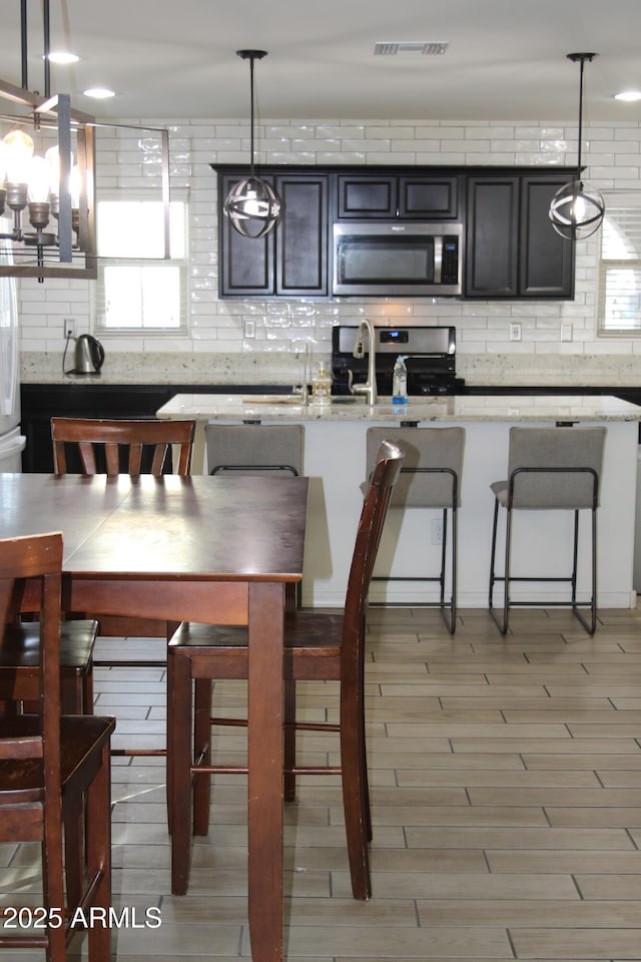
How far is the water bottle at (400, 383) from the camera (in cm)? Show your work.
Endpoints: (399, 355), (399, 405)
True span ≈ 23.7 cm
Apparent span = 405 - 355 = 50 px
Focal length ≈ 1070 px
Distance from the camera = focal length * true span / apparent span = 1070 * 23.7 / 50 = 507.2 cm
